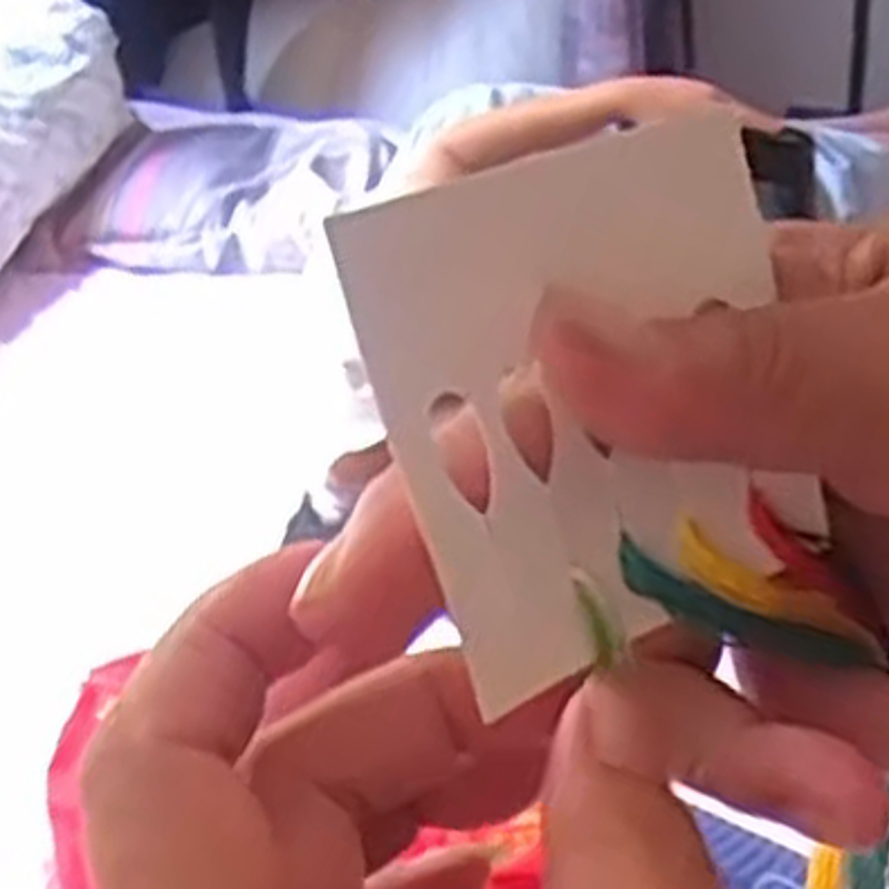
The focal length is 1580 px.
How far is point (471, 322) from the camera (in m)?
0.201
